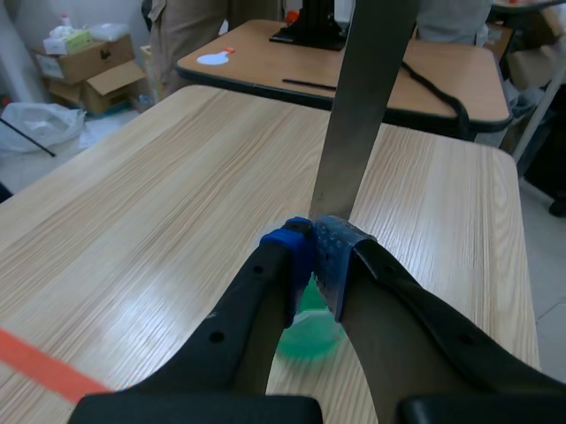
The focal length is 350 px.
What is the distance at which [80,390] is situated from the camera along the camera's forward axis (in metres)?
0.271

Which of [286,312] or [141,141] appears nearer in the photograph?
[286,312]

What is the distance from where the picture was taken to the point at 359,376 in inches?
11.10

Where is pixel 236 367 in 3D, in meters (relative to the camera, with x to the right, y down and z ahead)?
(-0.007, 0.022, 0.052)

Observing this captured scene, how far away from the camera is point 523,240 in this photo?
40.4 centimetres

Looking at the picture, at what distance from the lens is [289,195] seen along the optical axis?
452mm

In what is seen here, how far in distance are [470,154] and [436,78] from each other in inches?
11.55

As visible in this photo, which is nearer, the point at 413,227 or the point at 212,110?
the point at 413,227

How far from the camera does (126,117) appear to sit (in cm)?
212.7

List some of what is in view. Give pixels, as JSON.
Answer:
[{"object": "strip", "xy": [363, 98]}]

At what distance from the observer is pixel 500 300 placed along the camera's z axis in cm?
34.3

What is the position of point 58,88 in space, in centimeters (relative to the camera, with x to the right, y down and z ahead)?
(-136.2, -78.3, 206.2)

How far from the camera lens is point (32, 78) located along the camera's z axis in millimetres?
2011

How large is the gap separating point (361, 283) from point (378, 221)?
0.353 m

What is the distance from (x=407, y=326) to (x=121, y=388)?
28.4cm

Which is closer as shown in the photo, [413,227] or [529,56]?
[413,227]

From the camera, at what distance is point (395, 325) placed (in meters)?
0.067

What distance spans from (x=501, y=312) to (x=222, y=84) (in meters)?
0.629
